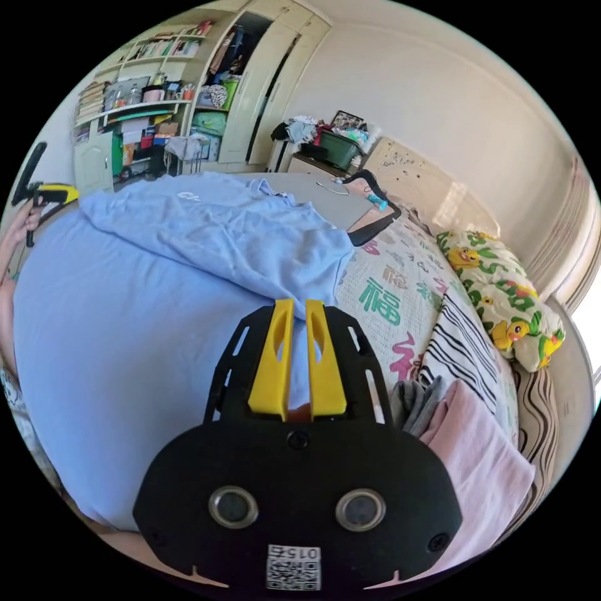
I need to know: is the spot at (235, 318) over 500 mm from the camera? No.
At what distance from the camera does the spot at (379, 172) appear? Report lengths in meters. 1.691 m.
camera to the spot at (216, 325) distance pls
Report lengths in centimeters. 20.7 cm.
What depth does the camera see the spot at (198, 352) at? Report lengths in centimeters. 17.8 cm.
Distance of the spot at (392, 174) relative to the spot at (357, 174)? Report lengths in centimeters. 72.6 cm.
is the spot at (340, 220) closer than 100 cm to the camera Yes.
